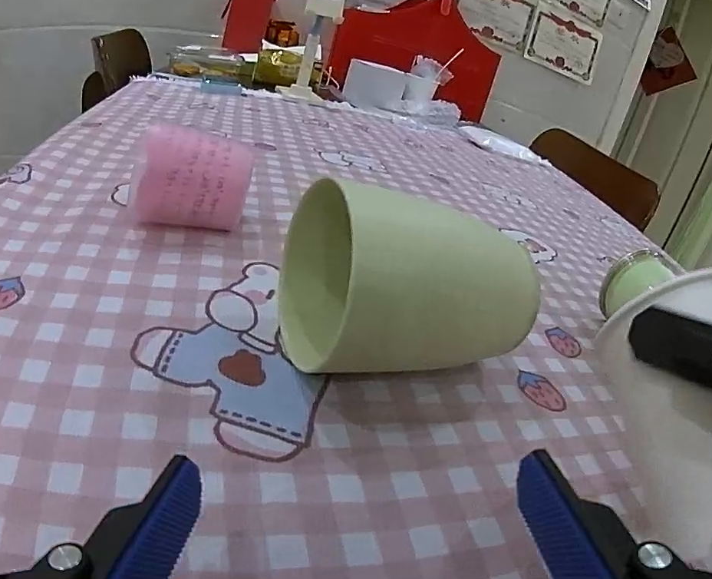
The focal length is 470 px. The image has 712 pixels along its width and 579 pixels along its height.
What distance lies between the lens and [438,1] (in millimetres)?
971

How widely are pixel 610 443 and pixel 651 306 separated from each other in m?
0.12

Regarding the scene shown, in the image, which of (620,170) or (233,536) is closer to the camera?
(233,536)

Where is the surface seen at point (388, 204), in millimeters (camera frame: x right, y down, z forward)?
(12, -31, 171)

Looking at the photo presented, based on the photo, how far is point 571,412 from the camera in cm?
22.2

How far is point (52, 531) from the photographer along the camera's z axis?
4.10 inches

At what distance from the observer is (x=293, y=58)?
2.727 feet

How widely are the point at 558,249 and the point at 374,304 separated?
0.35 meters

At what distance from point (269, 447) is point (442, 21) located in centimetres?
111.8

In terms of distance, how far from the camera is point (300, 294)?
0.22 meters

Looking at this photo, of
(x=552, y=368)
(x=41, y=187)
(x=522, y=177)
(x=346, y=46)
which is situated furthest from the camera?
(x=346, y=46)

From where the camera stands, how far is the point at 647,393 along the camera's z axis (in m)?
0.12

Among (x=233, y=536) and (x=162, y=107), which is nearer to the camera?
(x=233, y=536)

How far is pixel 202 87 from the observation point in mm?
650

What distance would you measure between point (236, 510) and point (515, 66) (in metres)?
1.49

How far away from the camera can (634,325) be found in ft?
0.42

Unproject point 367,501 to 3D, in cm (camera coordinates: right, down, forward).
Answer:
(0.4, 7.1, 14.9)

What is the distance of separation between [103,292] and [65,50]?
123.3 cm

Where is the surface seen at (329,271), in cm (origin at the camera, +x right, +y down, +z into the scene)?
(-1.2, -0.8, 21.8)

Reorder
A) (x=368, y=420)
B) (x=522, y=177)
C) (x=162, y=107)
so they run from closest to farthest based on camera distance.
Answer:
1. (x=368, y=420)
2. (x=162, y=107)
3. (x=522, y=177)

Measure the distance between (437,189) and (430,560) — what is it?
0.41m

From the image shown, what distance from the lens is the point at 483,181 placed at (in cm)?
58.4

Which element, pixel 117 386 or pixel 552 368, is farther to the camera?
pixel 552 368
